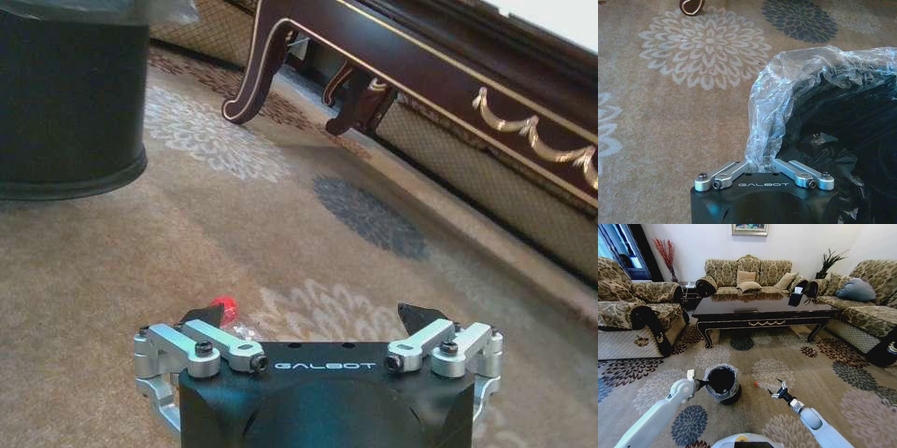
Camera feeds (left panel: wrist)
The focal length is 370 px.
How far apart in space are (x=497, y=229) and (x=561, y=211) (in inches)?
10.81

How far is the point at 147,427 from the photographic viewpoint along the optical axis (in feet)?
0.958

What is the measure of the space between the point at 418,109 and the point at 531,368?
1.507 meters

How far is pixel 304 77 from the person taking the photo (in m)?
2.779

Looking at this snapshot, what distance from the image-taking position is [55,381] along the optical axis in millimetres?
287

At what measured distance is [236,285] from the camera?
48.9 centimetres

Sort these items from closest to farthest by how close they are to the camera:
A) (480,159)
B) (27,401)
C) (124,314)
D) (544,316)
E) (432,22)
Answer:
1. (27,401)
2. (124,314)
3. (432,22)
4. (544,316)
5. (480,159)

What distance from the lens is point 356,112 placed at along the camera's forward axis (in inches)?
63.60

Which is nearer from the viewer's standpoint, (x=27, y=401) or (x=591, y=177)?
(x=27, y=401)

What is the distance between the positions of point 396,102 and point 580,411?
163.5 centimetres

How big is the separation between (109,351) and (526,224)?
191.9 cm

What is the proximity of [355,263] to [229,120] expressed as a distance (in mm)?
608

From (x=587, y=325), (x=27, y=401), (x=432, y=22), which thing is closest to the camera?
(x=27, y=401)

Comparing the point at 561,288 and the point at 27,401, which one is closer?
the point at 27,401

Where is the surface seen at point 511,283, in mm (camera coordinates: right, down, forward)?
(676, 178, 1130)

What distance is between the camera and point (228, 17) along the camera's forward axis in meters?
1.446

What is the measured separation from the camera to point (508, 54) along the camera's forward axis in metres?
0.701

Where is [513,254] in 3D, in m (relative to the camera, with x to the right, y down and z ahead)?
(0.884, 0.114, 1.465)

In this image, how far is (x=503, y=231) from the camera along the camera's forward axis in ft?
5.903

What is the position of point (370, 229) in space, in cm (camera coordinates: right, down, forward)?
(19.0, 0.7, 91.3)

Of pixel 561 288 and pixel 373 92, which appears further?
pixel 373 92

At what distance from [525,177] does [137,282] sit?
6.147 ft

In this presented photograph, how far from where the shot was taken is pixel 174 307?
1.338 feet
